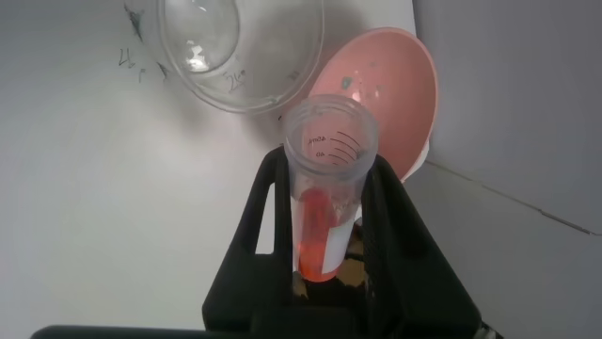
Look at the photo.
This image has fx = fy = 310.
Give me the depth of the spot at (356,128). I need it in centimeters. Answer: Maybe 11.9 cm.
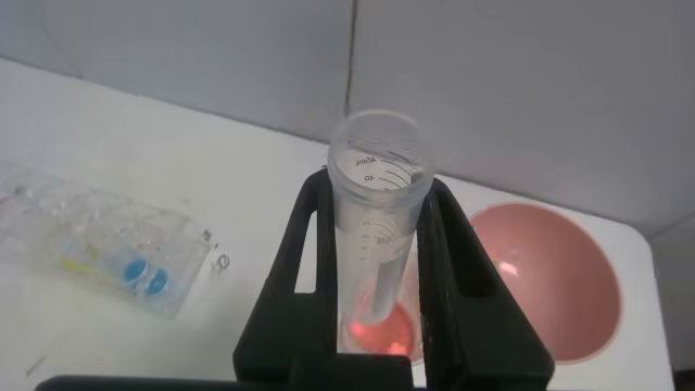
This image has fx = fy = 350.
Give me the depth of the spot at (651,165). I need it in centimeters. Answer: Maybe 35.0 cm.
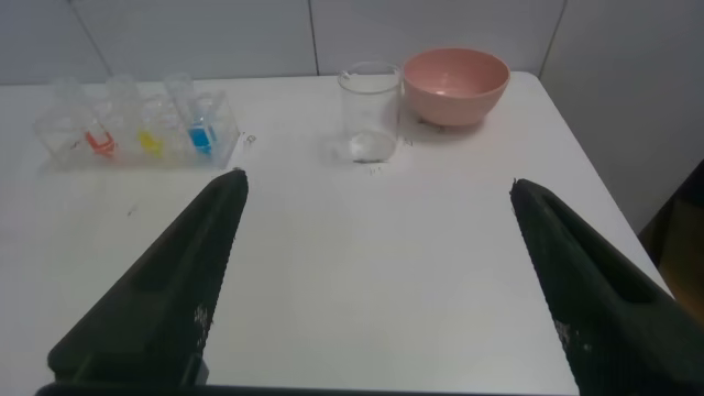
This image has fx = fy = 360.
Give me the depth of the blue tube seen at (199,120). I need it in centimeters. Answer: Maybe 45.2 cm.
